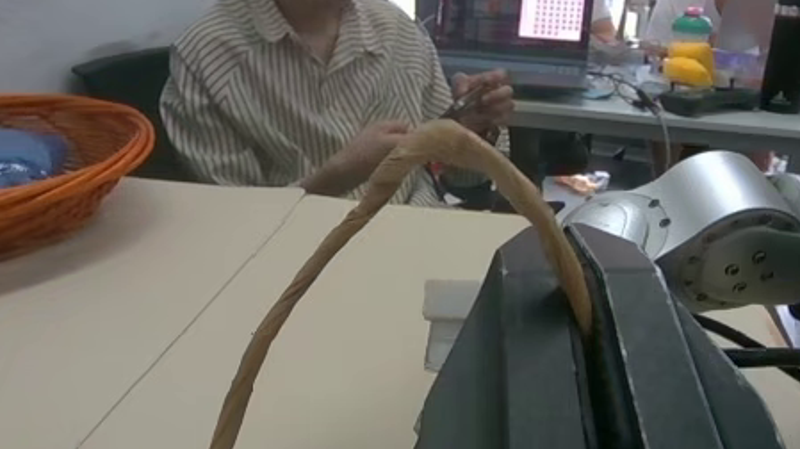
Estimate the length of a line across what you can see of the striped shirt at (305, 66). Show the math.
True span: about 38.8 cm
Edge pixels: (168, 131), (408, 18)
Span in the image = sqrt((408 - 168)^2 + (131 - 18)^2) = 265 px
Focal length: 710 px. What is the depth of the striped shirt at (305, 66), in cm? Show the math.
Depth = focal length * true span / span in the image = 710 * 38.8 / 265 = 104.0 cm
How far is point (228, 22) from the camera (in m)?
0.969
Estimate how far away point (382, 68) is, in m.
1.044
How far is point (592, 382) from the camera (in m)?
0.068
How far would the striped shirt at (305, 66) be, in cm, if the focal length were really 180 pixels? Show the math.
Depth = focal length * true span / span in the image = 180 * 38.8 / 265 = 26.4 cm
